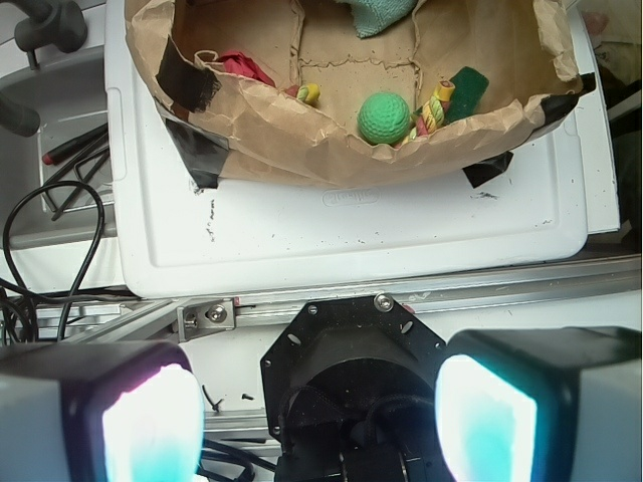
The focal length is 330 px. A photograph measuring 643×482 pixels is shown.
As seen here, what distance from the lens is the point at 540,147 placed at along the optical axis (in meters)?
0.288

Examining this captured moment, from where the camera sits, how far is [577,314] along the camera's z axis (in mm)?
291

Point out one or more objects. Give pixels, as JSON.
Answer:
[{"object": "white plastic lid", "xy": [352, 220]}]

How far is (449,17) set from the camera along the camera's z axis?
255 millimetres

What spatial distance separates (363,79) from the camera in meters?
0.271

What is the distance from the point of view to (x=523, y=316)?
29.2cm

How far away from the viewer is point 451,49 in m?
0.260

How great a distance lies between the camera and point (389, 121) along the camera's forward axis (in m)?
0.247

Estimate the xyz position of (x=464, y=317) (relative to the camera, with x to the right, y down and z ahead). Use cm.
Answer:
(14.3, 6.5, 29.3)

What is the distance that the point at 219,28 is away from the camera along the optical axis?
27.0cm

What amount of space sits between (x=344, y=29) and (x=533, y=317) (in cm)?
30.6

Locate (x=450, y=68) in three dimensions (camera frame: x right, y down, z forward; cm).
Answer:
(11.9, -14.5, 26.2)
